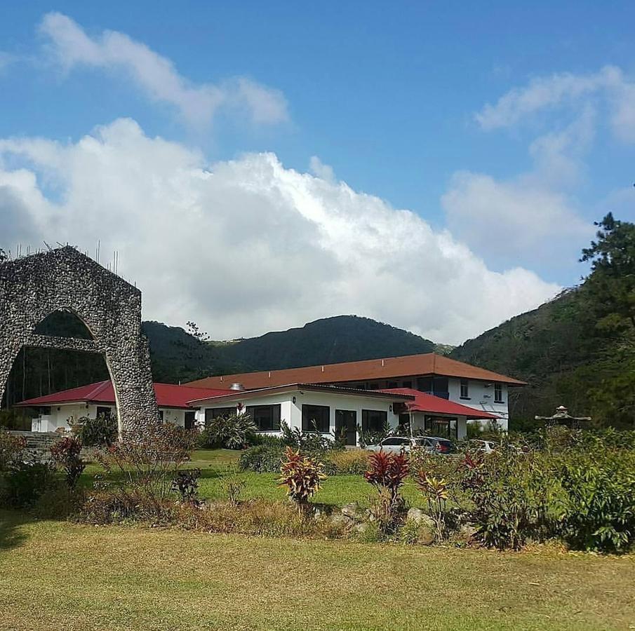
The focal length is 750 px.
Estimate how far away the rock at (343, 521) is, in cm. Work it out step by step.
Opposite edges: (330, 516), (352, 525)
Real size ≈ 36.3 cm
Apparent size = √((352 - 330)² + (525 - 516)²) = 24 px
Distance = focal length × real size / apparent size = 750 × 36.3 / 24 = 1134.4 cm
